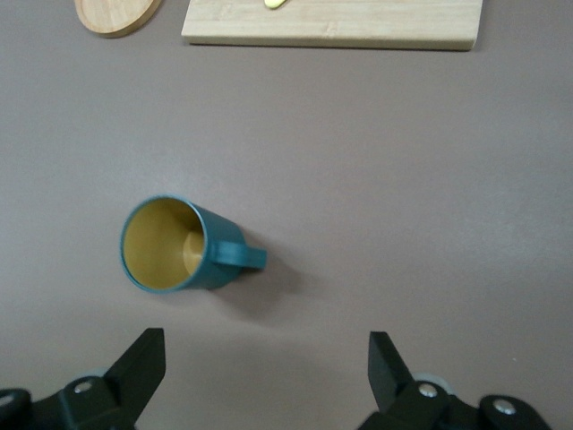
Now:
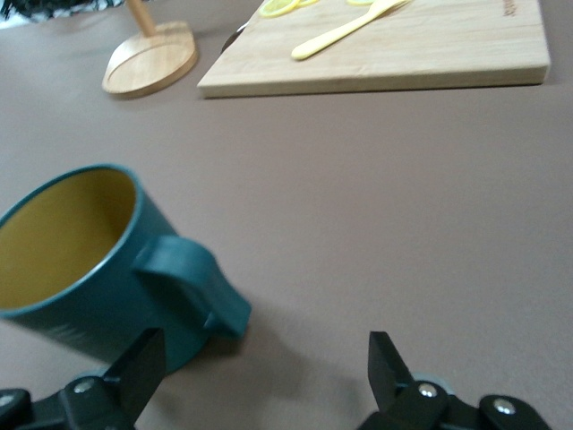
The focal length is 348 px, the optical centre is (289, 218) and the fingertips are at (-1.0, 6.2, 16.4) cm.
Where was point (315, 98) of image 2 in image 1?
[290, 52]
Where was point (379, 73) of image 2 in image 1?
[343, 35]
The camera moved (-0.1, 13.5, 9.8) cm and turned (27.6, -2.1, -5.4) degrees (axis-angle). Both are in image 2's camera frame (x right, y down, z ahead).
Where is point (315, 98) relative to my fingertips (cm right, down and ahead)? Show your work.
Match in image 1: (290, 52)
Lens distortion: small
Corrected for the turn = (290, 52) rotated by (-27.6, 2.1, 5.4) degrees = (309, 232)
Disparity in y = 232 - 98 = 134 px
Pixels from centre = 232 - 218 = 14 px
Depth = (focal length * move down - pixels from centre * move ahead) / disparity = (348 * 13.5 - 14 * 9.8) / 134 = (4698 - 137.2) / 134 = 4560.8 / 134 = 34.0 cm
Right of the camera ~ 2.6 cm
Down from the camera ~ -11.9 cm
Offset = (right, down, depth) - fingertips = (2.6, -11.9, 34.0) - (-1.0, 6.2, 16.4) = (3.6, -18.1, 17.6) cm
Between the fingers? no
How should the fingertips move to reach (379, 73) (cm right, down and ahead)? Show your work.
Match in image 1: (343, 35)
Lens distortion: small
Corrected for the turn = (343, 35) rotated by (-27.6, 2.1, 5.4) degrees = (357, 222)
Disparity in y = 222 - 73 = 149 px
Pixels from centre = 222 - 218 = 4 px
Depth = (focal length * move down - pixels from centre * move ahead) / disparity = (348 * 13.5 - 4 * 9.8) / 149 = (4698 - 39.2) / 149 = 4658.8 / 149 = 31.3 cm
Right of the camera ~ 8.1 cm
Down from the camera ~ -13.2 cm
Offset = (right, down, depth) - fingertips = (8.1, -13.2, 31.3) - (-1.0, 6.2, 16.4) = (9.1, -19.4, 14.9) cm
Between the fingers? no
